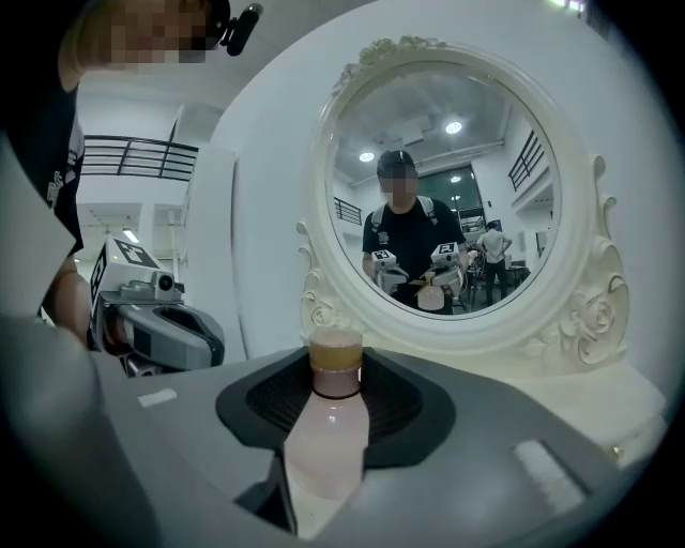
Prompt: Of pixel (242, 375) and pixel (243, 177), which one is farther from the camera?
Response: pixel (243, 177)

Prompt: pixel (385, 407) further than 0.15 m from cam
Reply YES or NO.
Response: NO

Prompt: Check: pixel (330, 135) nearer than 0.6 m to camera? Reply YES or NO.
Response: YES

